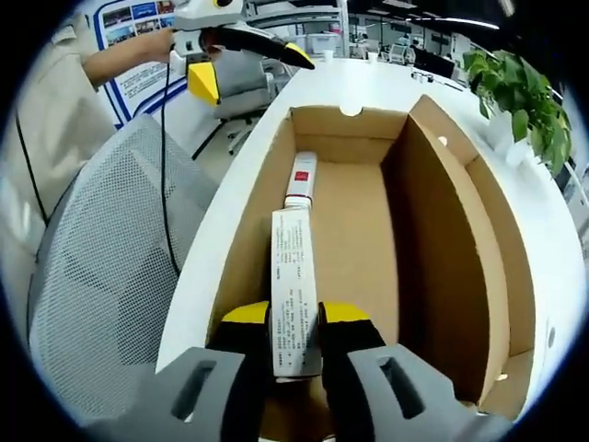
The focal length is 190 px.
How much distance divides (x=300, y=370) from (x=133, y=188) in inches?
9.90

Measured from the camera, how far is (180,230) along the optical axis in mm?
239

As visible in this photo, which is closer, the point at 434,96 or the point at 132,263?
the point at 132,263

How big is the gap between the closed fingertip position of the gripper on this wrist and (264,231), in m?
0.06

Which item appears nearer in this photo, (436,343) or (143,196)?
(436,343)

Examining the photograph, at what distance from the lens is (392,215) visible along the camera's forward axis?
0.672ft

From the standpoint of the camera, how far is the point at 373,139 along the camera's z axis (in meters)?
0.22

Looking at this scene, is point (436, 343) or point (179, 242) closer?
point (436, 343)

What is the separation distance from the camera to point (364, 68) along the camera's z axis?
29.20 inches

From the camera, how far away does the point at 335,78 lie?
0.59 m

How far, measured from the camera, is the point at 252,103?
1.49 meters

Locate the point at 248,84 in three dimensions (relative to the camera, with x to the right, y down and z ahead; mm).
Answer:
(-429, -1233, 1446)

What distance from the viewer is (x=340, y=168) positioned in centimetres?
26.0

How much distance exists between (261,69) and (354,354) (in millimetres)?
1907

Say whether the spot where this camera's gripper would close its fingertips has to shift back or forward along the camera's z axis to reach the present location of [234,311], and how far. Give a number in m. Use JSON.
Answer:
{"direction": "back", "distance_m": 0.036}

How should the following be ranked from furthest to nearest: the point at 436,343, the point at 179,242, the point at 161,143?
the point at 179,242, the point at 161,143, the point at 436,343

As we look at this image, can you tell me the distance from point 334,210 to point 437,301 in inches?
5.79

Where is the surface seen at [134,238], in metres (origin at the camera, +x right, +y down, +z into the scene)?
(-0.200, 0.026, 0.179)

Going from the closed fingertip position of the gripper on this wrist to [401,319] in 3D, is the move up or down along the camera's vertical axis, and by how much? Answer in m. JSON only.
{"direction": "down", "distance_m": 0.037}

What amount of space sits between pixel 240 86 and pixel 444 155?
1872 millimetres

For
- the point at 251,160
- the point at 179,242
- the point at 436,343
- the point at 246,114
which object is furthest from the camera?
the point at 246,114

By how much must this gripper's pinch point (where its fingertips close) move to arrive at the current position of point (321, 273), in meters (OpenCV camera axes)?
(0.013, -0.002, 0.049)

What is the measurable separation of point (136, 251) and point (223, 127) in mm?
2265

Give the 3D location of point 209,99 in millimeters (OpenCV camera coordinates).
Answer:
(-67, -92, 120)

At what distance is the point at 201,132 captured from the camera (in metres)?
1.72

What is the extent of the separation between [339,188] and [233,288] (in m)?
0.18

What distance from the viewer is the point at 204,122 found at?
174.3 cm
